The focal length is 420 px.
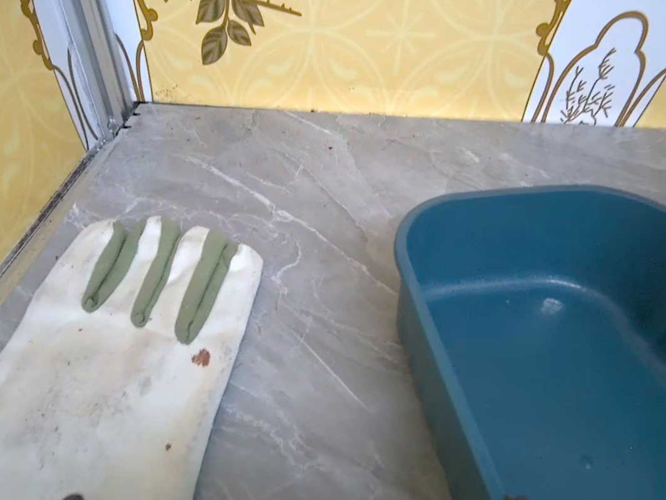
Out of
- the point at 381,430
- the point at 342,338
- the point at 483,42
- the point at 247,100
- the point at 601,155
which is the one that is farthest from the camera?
the point at 247,100

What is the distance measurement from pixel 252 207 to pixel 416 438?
0.206 m

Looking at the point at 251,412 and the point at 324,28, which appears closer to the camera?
the point at 251,412

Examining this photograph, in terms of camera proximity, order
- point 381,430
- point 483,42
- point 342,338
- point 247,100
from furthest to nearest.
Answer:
point 247,100
point 483,42
point 342,338
point 381,430

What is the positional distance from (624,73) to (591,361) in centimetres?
35.8

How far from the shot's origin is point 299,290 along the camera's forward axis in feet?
0.909

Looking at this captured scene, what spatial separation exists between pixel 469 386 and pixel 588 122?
0.403 m

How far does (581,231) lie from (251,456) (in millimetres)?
228

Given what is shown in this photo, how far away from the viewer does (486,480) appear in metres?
0.134

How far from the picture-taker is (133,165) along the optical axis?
14.54 inches

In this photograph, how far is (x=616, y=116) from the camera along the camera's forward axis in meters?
0.510

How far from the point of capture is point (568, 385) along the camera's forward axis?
0.780 ft

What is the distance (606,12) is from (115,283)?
0.499m

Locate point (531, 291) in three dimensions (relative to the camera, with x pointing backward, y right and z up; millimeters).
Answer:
(-286, 127, -27)

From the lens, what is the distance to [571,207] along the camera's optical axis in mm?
265

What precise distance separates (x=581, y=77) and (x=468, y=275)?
0.326m

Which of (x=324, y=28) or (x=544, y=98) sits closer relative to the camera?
(x=324, y=28)

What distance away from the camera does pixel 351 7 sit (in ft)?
1.448

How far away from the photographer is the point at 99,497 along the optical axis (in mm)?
170

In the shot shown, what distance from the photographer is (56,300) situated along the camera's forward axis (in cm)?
24.4

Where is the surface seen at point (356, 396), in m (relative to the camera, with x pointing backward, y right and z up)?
(-0.224, 0.012, -0.074)

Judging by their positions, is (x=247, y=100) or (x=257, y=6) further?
(x=247, y=100)

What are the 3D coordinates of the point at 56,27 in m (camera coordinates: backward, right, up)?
(-0.394, -0.269, 0.201)
